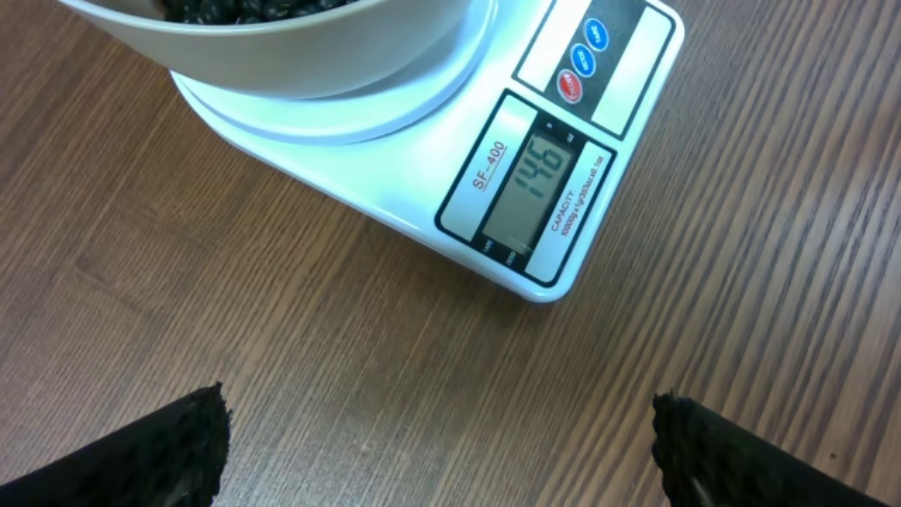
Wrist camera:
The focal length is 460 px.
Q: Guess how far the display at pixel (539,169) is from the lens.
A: 7.5 in
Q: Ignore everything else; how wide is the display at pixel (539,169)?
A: 0.8 in
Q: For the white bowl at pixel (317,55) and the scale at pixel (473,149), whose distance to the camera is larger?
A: the scale
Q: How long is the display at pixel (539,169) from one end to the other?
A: 2.0 in
